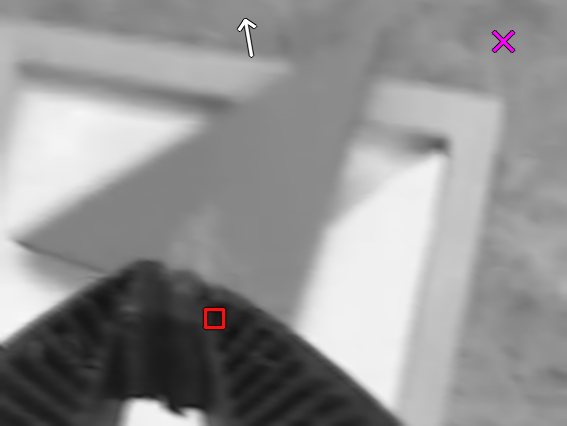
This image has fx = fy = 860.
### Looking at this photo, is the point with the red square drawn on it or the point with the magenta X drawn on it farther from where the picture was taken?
the point with the magenta X drawn on it

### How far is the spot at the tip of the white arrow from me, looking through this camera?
about 7.9 inches

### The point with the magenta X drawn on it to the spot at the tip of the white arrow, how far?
about 2.3 inches

